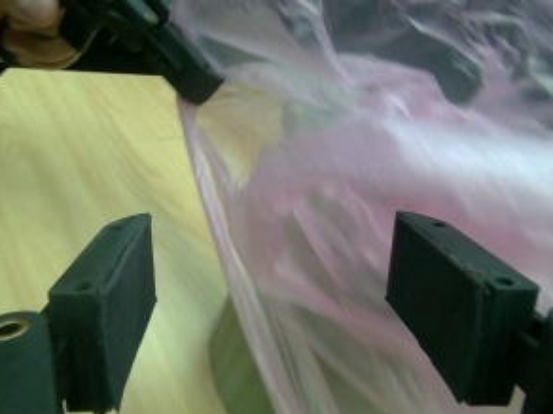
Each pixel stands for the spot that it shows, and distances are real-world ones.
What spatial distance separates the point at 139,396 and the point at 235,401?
0.064m

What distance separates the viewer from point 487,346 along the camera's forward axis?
2.94 inches

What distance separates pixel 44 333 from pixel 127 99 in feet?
1.694

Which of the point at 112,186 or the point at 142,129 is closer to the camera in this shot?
the point at 112,186

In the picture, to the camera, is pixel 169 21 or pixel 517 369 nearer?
pixel 517 369

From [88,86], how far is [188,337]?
364 millimetres

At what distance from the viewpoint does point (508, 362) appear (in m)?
0.076

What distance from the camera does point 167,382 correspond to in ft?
0.909

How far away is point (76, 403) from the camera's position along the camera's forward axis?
0.067 metres

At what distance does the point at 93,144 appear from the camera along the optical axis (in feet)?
1.403

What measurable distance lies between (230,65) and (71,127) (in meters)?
0.292

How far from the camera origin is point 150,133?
48.8cm

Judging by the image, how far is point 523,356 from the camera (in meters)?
0.073

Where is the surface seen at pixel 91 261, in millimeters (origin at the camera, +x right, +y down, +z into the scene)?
(-35, 10, 75)

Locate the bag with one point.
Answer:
[368,174]

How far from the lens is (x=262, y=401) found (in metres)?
0.256

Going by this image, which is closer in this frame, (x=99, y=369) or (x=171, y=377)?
(x=99, y=369)

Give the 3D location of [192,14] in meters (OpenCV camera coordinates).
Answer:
(-0.046, -0.104, 0.219)
